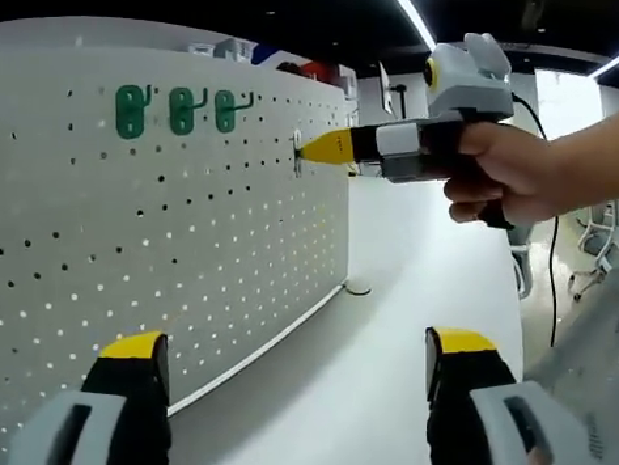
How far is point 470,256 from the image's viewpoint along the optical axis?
622 mm

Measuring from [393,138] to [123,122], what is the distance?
0.207m

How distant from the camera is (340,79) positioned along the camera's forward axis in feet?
13.624

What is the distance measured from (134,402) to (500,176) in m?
0.242

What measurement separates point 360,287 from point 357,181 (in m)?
1.413

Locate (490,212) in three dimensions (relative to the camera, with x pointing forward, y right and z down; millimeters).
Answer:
(205, 158, -13)

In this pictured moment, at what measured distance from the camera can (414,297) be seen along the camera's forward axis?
481 mm

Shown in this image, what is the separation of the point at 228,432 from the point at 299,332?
20.3 cm

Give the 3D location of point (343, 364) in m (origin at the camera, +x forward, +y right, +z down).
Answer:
(0.340, 0.047, 0.178)

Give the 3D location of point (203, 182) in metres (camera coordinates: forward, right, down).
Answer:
(0.249, -0.102, -0.047)

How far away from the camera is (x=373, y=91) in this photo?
16.022 ft

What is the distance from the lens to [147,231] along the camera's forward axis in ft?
0.682

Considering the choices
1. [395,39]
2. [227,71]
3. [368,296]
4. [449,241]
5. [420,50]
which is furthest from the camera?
[420,50]

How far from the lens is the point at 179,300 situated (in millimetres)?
246

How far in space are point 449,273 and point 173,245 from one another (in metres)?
0.547

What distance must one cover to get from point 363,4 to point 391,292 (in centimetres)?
372.7

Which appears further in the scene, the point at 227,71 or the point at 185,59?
the point at 227,71

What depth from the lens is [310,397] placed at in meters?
0.288

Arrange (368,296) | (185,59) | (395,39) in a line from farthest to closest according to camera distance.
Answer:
(395,39)
(368,296)
(185,59)

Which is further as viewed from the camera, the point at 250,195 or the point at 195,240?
the point at 250,195

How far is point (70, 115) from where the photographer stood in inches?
5.14

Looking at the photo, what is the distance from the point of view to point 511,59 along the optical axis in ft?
11.190

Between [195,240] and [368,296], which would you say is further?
[368,296]
